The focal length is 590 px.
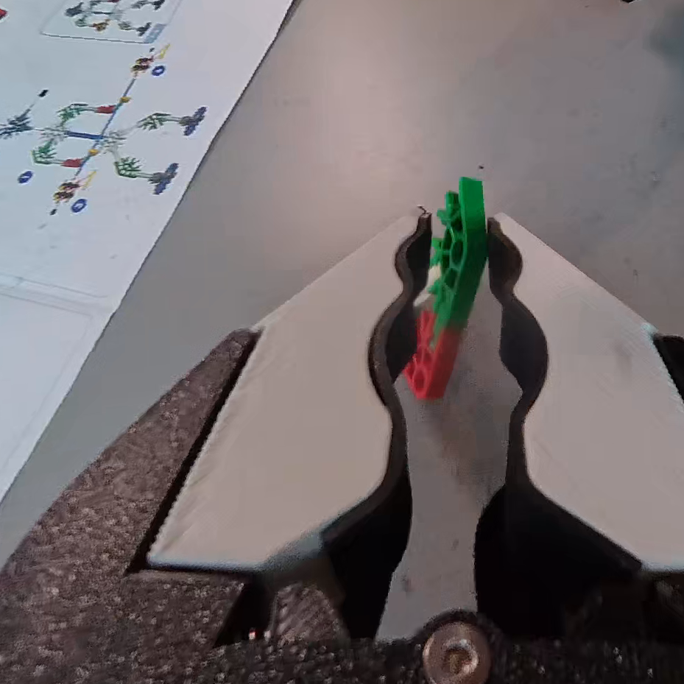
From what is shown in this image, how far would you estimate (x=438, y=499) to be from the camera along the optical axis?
17.1 cm

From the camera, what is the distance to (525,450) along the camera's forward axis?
0.246ft

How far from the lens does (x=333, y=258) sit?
0.710ft

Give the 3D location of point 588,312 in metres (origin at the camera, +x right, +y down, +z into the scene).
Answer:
(0.043, -0.005, 0.095)

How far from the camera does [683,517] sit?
64 millimetres

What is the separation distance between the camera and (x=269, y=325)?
0.340 ft

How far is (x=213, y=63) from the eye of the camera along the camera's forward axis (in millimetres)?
283

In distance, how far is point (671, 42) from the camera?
7.88 inches

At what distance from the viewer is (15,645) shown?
68 millimetres

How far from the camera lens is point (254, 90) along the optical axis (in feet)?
0.873
